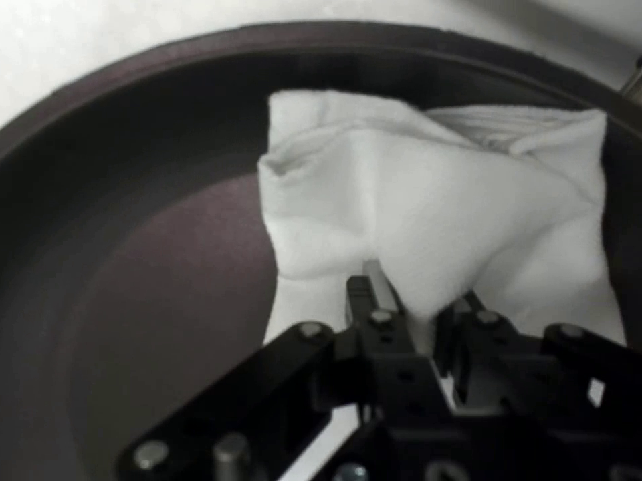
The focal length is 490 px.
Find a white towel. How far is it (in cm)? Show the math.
Location: (453, 192)
Opposite edges: (265, 220), (600, 220)
Apparent size = 600 - 265 = 335 px
True size: about 10.6 cm
Depth = focal length * true size / apparent size = 490 * 10.6 / 335 = 15.5 cm
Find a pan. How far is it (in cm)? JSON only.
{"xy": [81, 279], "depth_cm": 19.6}
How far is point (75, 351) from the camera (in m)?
0.207
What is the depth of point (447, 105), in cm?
15.9
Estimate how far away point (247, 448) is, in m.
0.087
